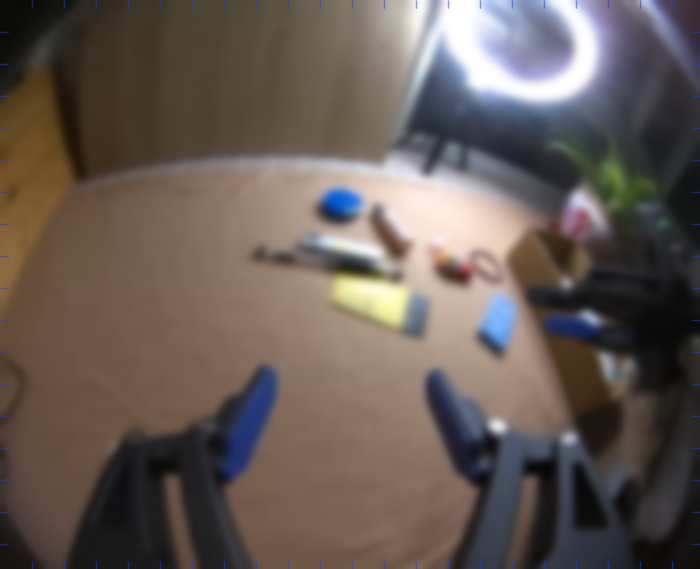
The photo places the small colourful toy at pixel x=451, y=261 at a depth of 11 inches.
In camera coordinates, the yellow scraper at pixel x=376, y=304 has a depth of 10 inches.
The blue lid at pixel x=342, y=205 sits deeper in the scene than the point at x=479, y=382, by 3 inches.
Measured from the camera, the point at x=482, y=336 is 10 inches away.
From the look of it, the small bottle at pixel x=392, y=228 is 12 inches from the camera.
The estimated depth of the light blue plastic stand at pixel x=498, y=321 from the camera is 11 inches.
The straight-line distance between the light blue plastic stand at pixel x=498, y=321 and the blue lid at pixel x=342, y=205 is 9 inches.
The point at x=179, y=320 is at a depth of 8 inches.
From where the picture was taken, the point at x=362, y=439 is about 7 inches away.
